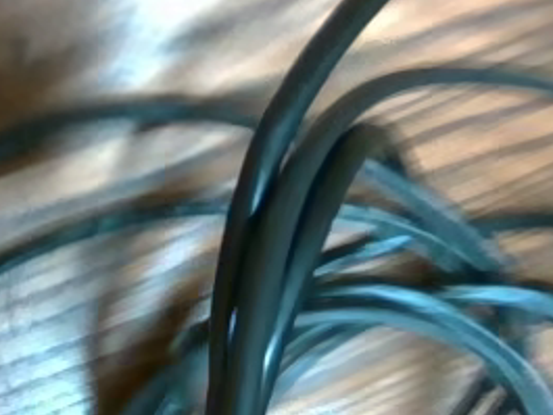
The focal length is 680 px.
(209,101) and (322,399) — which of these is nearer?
(209,101)

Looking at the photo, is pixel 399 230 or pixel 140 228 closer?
pixel 140 228

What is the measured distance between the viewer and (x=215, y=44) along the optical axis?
0.417 feet

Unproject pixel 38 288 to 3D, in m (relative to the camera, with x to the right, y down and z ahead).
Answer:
(-0.047, 0.016, 0.130)

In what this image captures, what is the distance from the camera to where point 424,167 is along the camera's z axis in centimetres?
15.3

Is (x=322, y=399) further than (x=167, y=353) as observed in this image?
Yes

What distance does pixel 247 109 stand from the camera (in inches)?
5.25

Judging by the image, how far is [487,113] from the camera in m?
0.154

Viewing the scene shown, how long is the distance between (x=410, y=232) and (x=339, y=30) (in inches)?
1.93

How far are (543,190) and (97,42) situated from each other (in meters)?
0.110

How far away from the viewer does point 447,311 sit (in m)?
0.160

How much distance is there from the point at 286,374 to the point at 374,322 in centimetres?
2.4

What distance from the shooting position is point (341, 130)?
136mm

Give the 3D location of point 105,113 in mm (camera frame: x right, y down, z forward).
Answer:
(-31, -17, 123)

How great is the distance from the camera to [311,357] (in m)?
0.160

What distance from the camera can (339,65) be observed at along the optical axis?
137 millimetres

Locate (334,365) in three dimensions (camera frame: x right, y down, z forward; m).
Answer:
(0.014, 0.038, 0.164)

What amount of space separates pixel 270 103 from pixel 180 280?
0.133 feet

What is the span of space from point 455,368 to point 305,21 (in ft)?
0.323

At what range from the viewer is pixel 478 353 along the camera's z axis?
0.554 ft

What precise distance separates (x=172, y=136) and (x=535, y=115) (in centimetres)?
8.4
